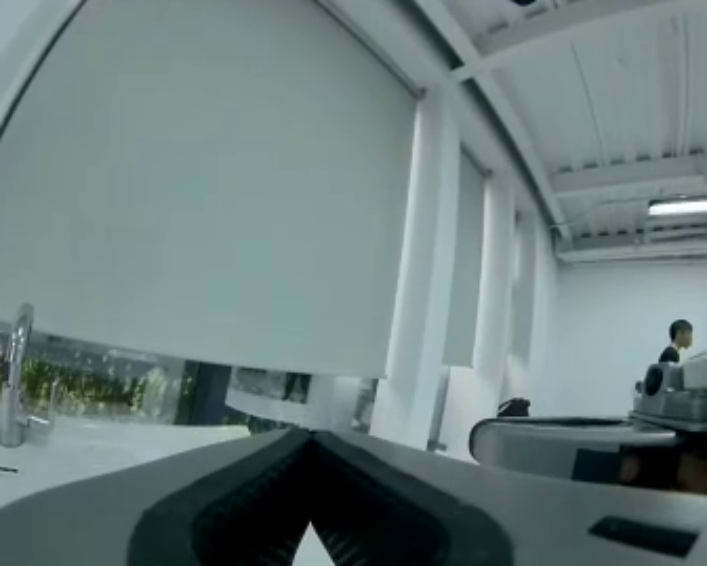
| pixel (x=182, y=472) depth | 75 mm |
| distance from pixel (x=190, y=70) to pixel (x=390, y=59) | 1122 mm |
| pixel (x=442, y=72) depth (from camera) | 1556 mm |
